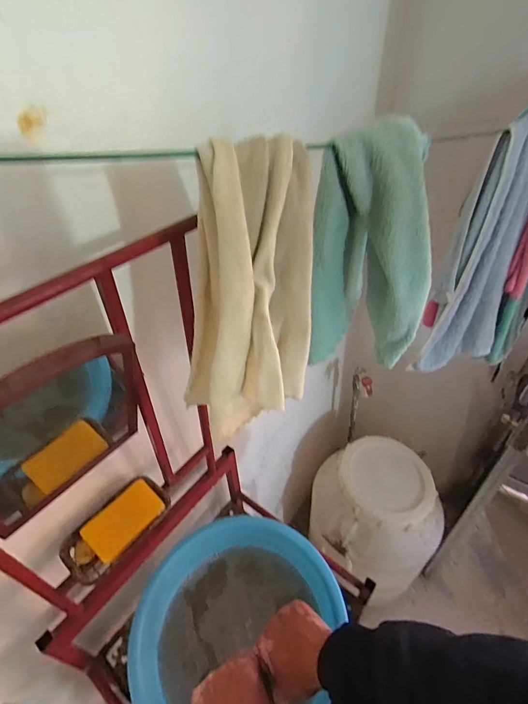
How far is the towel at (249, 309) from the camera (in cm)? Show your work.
Edge pixels: (258, 137), (239, 431)
Real size ≈ 25.4 cm
Apparent size = √((258 − 239)² + (431 − 137)²) = 295 px
Focal length ≈ 370 px
Depth = focal length × real size ÷ apparent size = 370 × 25.4 ÷ 295 = 31.9 cm
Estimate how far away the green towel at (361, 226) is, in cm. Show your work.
Edge pixels: (395, 115), (385, 368)
Real size ≈ 27.0 cm
Apparent size = √((395 − 385)² + (368 − 115)²) = 253 px
Depth = focal length × real size ÷ apparent size = 370 × 27.0 ÷ 253 = 39.5 cm
